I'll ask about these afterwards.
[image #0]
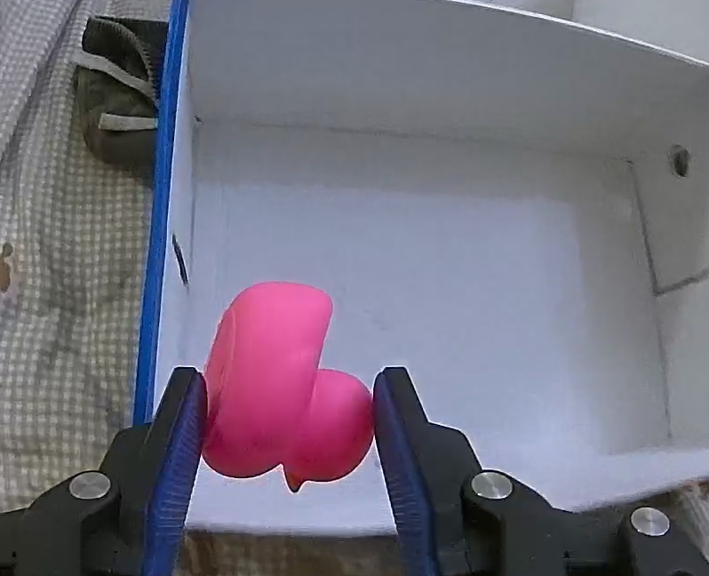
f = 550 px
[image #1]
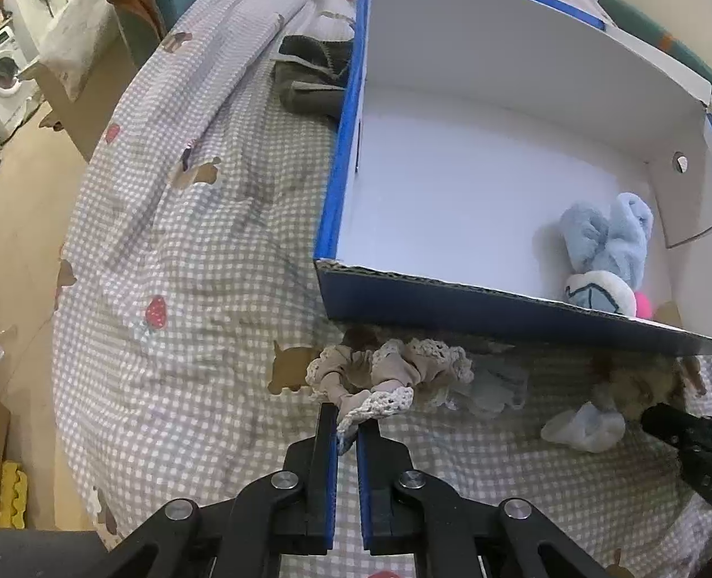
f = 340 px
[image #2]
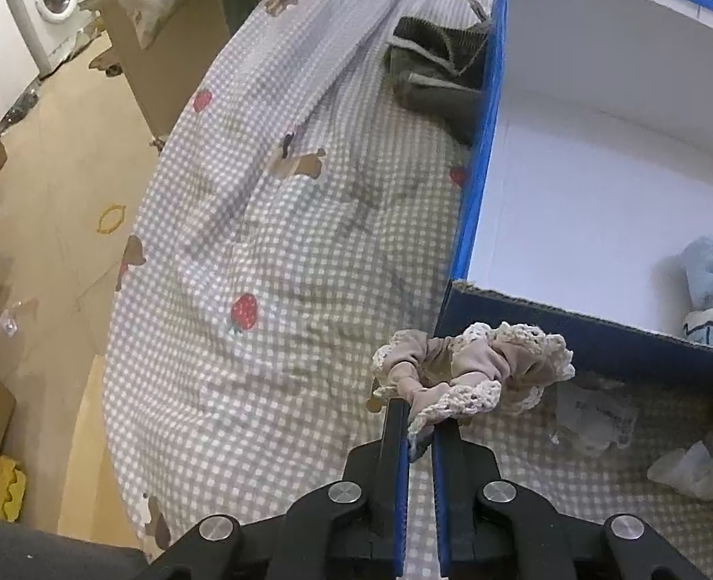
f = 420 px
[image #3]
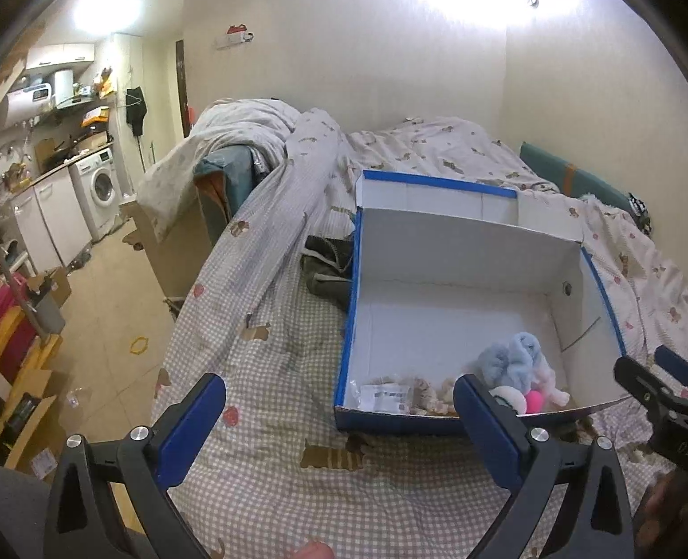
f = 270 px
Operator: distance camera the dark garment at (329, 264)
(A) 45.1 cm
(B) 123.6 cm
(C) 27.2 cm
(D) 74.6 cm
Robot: A
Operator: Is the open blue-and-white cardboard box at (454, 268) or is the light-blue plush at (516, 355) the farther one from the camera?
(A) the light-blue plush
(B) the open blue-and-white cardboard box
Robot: B
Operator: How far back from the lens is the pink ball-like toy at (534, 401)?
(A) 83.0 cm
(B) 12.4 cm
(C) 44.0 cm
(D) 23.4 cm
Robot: D
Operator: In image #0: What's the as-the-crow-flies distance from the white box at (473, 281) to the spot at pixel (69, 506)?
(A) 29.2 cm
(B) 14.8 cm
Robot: A
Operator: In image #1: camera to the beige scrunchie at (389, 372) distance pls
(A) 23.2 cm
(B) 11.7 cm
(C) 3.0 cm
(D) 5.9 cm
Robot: B
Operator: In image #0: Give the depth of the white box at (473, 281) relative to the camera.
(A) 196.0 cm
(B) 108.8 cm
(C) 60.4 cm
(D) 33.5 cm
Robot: D
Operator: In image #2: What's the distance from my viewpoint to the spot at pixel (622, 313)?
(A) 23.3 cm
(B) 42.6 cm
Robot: A
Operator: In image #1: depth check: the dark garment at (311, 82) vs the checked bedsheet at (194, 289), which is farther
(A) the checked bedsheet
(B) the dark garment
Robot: B
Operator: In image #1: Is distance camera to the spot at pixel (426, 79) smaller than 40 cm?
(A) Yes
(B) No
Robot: A
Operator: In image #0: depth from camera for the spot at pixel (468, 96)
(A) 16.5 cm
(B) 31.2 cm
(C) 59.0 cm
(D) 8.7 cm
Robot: B
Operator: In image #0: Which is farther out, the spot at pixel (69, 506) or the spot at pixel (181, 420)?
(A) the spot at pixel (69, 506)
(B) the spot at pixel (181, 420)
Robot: B
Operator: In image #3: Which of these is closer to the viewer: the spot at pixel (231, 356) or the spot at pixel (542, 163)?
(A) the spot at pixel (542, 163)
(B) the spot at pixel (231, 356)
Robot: B
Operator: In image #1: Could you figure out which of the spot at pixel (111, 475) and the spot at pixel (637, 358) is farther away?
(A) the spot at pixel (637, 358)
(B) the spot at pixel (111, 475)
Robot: A
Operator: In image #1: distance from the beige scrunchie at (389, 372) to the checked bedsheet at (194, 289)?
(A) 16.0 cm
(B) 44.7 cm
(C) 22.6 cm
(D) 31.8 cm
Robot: A
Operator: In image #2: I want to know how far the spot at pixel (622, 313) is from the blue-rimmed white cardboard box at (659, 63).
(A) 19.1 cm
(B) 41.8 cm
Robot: A
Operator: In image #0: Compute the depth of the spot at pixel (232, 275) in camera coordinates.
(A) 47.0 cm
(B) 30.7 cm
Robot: B
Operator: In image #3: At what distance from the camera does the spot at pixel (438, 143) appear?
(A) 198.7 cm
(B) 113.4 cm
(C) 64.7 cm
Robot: B
